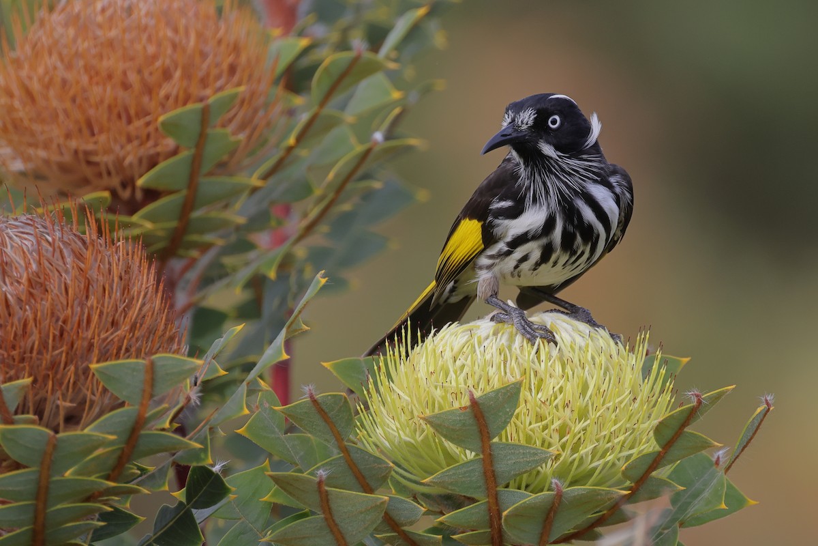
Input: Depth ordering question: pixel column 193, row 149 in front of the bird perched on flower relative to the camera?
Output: Yes
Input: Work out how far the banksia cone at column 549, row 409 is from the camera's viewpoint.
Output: 399 mm
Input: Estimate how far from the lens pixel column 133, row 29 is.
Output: 468 mm
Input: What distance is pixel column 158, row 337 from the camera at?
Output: 397 mm
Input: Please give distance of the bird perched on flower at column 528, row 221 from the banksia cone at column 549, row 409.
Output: 185 mm
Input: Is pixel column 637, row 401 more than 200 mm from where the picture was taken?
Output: Yes
